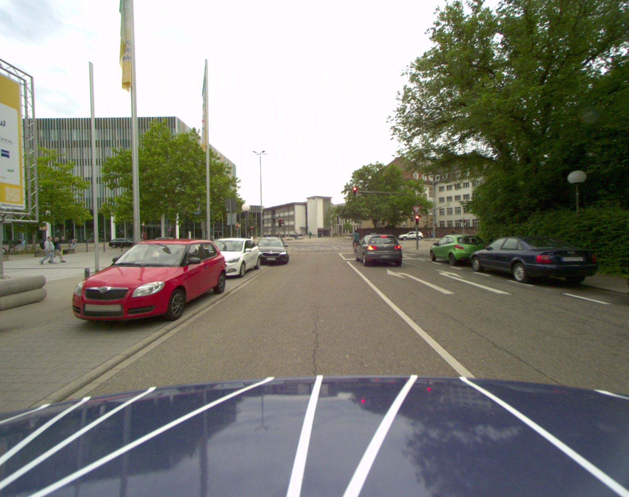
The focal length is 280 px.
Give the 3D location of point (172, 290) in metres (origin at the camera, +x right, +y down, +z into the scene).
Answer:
(-2.61, 0.76, 5.23)

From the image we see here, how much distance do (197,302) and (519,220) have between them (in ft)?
49.7

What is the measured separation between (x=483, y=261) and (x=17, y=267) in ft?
83.3

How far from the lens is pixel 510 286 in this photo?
342 inches

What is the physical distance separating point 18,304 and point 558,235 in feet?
56.3

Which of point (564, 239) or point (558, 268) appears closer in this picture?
point (558, 268)

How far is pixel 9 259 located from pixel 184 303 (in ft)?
80.7

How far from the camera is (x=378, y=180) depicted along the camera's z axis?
56.3 m

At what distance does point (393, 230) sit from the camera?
5762 cm

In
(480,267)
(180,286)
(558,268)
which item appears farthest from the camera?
(480,267)

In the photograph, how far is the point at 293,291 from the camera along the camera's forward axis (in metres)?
8.51

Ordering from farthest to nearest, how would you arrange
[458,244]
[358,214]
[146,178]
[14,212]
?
[358,214] → [146,178] → [458,244] → [14,212]

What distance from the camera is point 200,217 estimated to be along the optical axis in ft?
78.4

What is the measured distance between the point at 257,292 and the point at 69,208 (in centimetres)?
2791

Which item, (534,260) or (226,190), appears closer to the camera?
(534,260)

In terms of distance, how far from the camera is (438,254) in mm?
14781

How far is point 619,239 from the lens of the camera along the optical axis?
8.88 meters

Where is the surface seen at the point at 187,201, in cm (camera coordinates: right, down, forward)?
(-1062, -395, 2347)

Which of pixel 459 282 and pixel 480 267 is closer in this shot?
pixel 459 282

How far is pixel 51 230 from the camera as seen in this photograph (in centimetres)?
6404

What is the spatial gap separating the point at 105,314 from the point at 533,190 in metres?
16.3

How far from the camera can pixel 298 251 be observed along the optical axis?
26877mm

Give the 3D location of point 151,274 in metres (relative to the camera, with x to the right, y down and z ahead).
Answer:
(-3.08, 0.48, 5.36)
